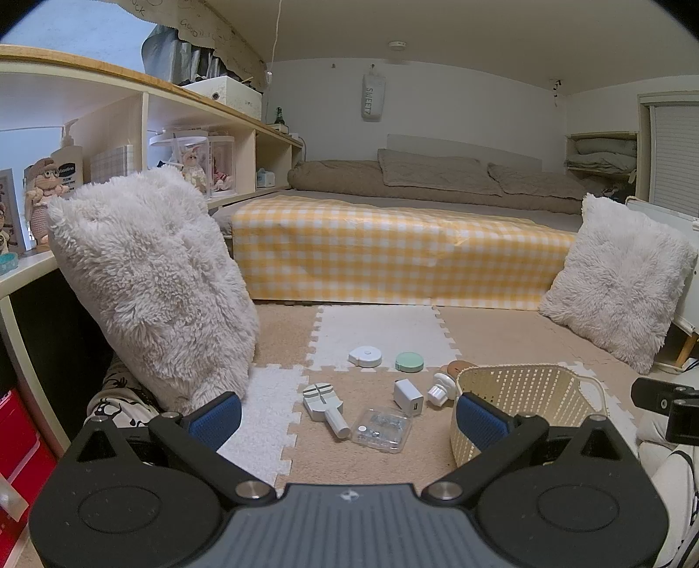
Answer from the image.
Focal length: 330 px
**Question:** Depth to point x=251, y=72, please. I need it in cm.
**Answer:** 150.3 centimeters

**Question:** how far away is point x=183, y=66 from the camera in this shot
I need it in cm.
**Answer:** 85.0 centimeters

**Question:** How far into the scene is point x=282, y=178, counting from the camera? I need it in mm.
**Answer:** 1695 millimeters

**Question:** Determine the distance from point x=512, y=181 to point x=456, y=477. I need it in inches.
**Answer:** 86.5 inches

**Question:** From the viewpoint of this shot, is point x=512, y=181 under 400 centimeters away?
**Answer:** Yes

